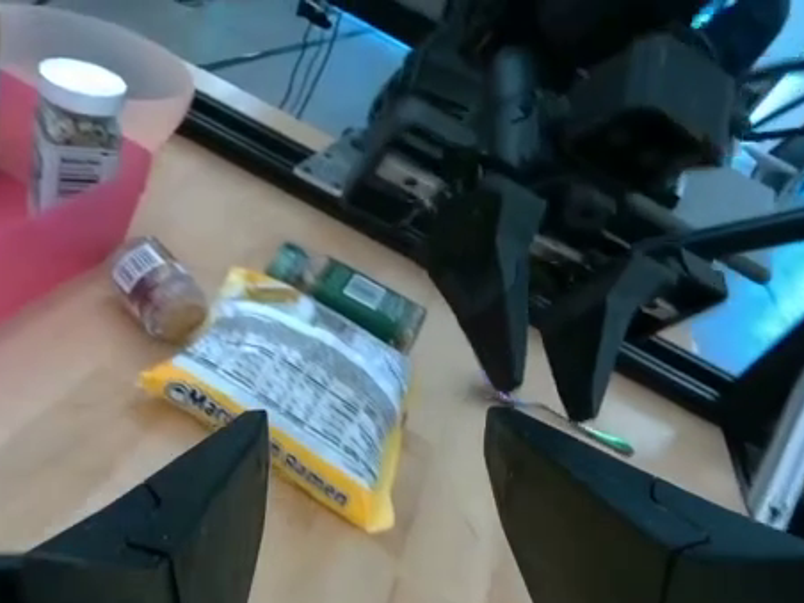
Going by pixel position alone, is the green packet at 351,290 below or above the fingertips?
above
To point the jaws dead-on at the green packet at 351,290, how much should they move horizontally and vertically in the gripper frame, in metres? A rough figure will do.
right by 0.01, down by 0.05
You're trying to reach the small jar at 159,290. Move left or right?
left
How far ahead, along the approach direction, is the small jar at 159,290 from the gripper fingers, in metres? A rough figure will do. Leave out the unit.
0.21
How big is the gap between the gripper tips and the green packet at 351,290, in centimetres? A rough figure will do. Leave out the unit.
27
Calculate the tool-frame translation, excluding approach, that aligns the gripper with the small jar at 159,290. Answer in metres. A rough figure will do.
left by 0.10, down by 0.04
